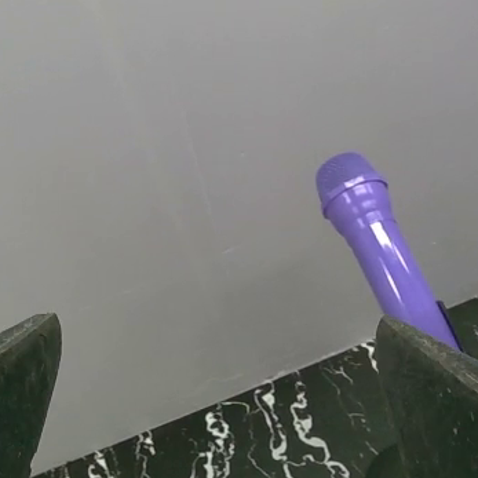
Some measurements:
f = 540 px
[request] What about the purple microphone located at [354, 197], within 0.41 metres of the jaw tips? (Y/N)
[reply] Y
